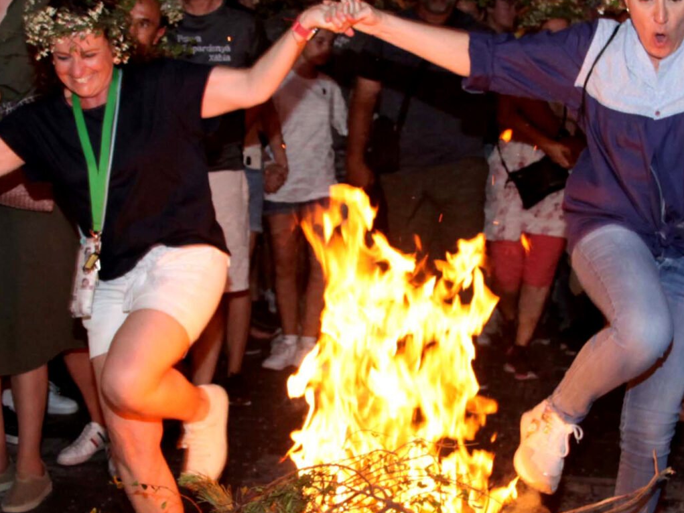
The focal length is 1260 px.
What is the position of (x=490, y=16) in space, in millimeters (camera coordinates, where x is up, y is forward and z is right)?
(2122, 11065, 1306)

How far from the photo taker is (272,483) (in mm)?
3700

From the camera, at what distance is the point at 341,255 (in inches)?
229

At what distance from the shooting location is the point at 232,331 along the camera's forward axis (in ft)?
26.0

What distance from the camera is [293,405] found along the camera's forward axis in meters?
7.38

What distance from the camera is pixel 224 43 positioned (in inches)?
298

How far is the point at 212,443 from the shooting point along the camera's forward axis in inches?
194

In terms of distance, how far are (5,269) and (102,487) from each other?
44.0 inches

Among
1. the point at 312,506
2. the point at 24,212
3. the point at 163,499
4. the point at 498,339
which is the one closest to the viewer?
the point at 312,506

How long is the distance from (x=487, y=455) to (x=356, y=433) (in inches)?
19.2

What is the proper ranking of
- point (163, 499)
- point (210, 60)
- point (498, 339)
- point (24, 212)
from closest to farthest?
point (163, 499), point (24, 212), point (210, 60), point (498, 339)

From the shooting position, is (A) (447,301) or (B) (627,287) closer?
(B) (627,287)

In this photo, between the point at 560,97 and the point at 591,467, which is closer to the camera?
the point at 560,97

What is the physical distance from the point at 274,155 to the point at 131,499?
12.3 feet

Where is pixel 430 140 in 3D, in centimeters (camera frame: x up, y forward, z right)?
(78, 847, 59)

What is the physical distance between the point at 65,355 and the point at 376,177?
120 inches

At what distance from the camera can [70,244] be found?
19.5ft

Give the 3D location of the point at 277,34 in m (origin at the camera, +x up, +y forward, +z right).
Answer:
(1.48, 8.34, -0.43)

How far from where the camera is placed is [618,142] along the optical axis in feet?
15.7

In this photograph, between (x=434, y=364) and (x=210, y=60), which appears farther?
(x=210, y=60)

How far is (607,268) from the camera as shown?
4.71 meters

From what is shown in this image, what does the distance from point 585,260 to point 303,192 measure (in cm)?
373

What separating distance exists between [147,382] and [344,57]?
452 centimetres
